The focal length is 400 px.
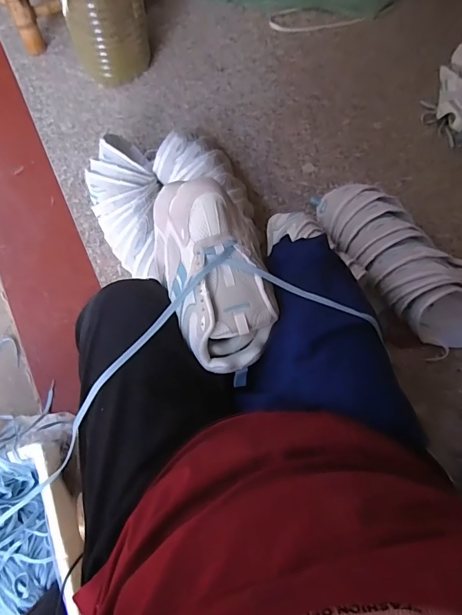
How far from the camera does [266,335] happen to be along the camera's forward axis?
0.492 meters

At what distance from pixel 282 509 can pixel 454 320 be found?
779mm

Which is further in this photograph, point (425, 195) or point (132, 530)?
point (425, 195)

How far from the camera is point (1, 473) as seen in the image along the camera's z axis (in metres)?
0.658

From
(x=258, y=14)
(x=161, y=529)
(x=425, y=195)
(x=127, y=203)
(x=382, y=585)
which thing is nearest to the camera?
(x=382, y=585)

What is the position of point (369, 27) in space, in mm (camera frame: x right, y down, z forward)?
(421, -854, 1336)

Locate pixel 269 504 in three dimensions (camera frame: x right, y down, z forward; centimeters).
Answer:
(2.8, 14.5, 28.0)

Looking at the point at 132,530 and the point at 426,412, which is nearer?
the point at 132,530

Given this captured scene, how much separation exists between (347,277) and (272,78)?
3.026ft

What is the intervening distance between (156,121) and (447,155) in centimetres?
79.2

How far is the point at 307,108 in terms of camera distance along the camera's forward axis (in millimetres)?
1188

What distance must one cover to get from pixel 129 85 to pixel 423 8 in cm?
96.2

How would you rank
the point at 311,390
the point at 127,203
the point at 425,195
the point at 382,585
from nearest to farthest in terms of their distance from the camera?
the point at 382,585, the point at 311,390, the point at 127,203, the point at 425,195

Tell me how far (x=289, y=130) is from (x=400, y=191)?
34.2 centimetres

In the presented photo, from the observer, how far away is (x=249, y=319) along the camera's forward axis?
0.446 meters

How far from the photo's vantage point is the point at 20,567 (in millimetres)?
610

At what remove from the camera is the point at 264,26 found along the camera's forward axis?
50.43 inches

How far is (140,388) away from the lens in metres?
0.423

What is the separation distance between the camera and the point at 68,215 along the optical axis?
101.8 cm

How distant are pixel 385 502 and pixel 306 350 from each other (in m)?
0.192

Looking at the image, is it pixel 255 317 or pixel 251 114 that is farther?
pixel 251 114

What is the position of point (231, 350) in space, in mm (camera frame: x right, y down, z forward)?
(0, 57, 491)

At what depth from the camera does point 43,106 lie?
1128 millimetres
